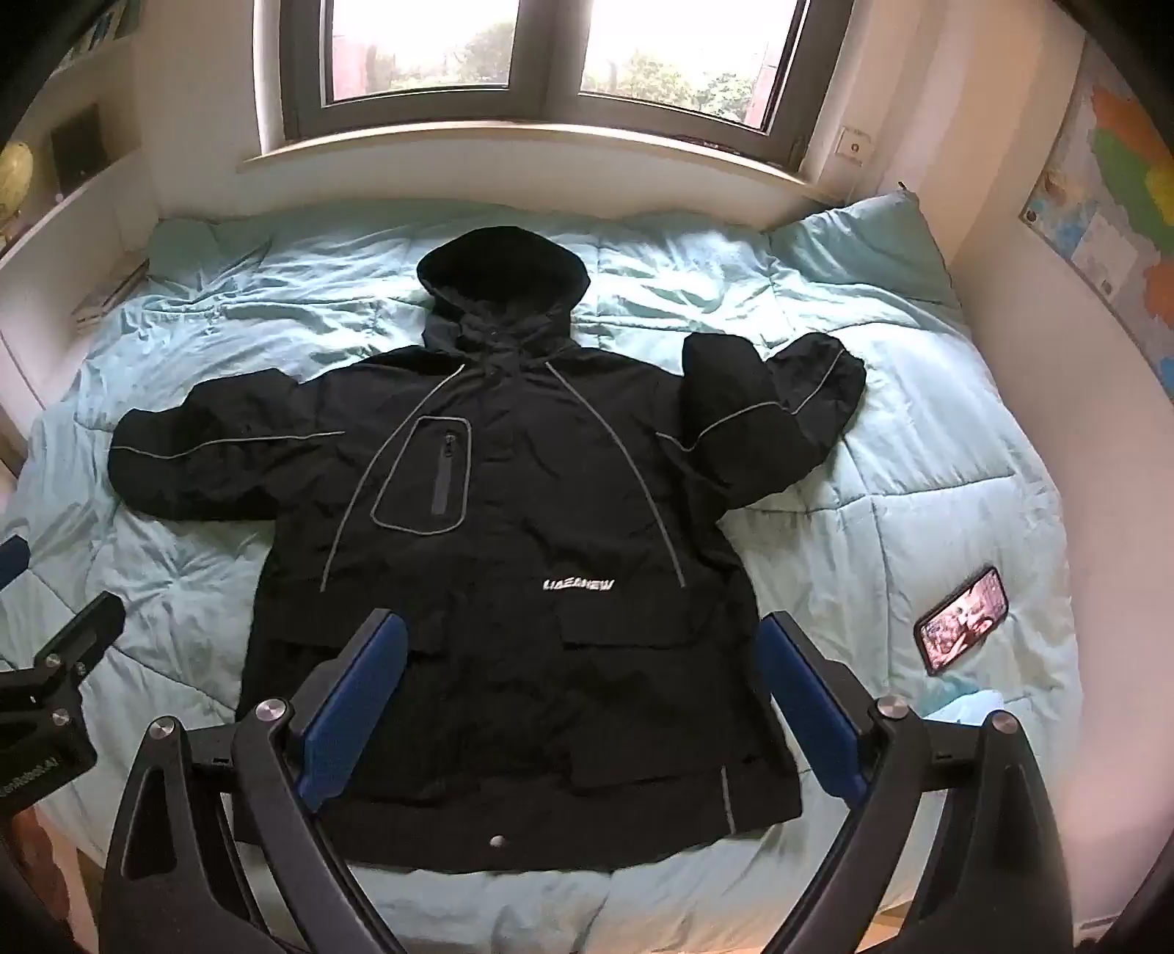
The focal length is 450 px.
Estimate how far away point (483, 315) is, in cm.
64.4
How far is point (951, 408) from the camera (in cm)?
52.4
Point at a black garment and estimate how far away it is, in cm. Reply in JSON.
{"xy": [527, 492], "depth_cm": 52.4}
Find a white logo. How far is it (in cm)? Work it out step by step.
Location: (572, 581)
Opposite edges: (544, 583), (613, 584)
Span in pixels = sqrt((613 - 544)^2 + (584 - 583)^2) = 69 px
True span ≈ 7.2 cm
Distance = focal length * true span / span in pixels = 450 * 7.2 / 69 = 47.0 cm
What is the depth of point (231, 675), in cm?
34.2
